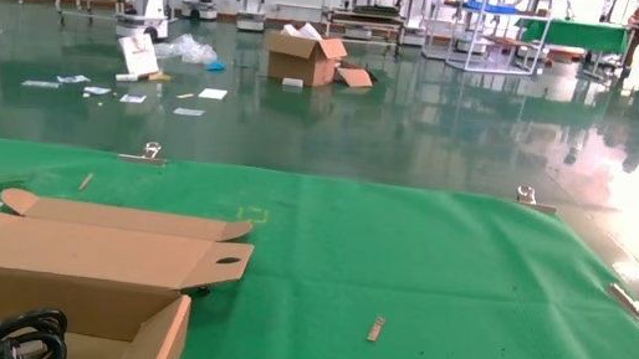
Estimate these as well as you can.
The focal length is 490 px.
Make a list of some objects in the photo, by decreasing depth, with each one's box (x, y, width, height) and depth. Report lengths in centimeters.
clear plastic bag: [154, 34, 64, 31]; 483.0 cm
large cardboard carton: [265, 32, 82, 54]; 408.7 cm
brown cardboard scrap: [1, 189, 251, 52]; 58.5 cm

